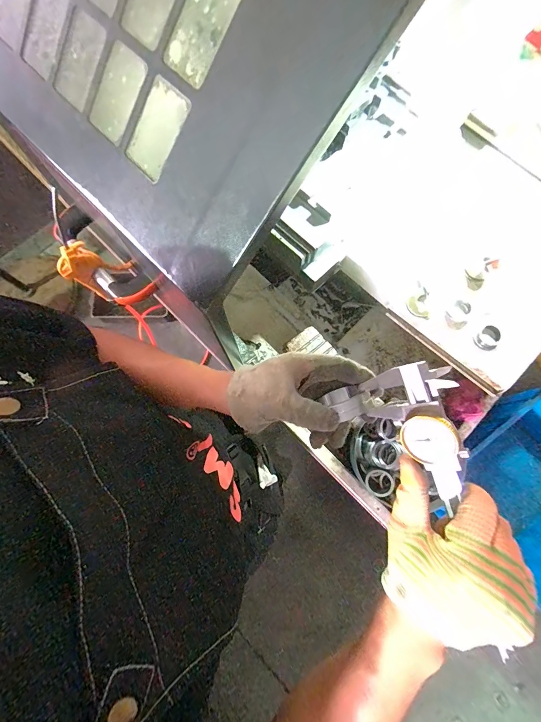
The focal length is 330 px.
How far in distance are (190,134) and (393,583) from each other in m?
0.434

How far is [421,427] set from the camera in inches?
9.54

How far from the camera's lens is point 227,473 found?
14.98 inches

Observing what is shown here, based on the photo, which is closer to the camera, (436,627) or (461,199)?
(436,627)

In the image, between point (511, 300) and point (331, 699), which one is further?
point (511, 300)

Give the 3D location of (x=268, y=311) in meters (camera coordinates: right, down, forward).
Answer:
(-0.006, -0.135, 0.900)

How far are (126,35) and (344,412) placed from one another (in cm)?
41.7

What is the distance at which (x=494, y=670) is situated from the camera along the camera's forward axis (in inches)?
47.58

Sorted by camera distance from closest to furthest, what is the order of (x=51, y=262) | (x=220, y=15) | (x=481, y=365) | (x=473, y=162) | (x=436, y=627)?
(x=436, y=627) → (x=220, y=15) → (x=481, y=365) → (x=473, y=162) → (x=51, y=262)

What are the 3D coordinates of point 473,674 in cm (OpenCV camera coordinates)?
(74.3, 114.4, 121.5)

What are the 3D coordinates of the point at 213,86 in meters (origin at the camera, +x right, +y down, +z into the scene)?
(-0.052, -0.249, 0.303)

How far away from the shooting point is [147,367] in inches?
14.11

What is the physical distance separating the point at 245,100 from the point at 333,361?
24.4 centimetres

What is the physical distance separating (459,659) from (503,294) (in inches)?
55.36

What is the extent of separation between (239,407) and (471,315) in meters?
0.561

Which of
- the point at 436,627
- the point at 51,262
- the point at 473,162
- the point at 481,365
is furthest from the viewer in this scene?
the point at 51,262

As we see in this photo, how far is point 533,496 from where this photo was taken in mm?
1320

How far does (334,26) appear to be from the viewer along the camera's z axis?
25.3 centimetres

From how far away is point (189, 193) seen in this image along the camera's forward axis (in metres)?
0.336

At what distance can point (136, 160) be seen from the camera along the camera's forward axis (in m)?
0.349

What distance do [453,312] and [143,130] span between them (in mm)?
599

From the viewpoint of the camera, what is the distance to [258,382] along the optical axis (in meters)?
0.295

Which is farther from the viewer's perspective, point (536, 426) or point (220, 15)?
point (536, 426)
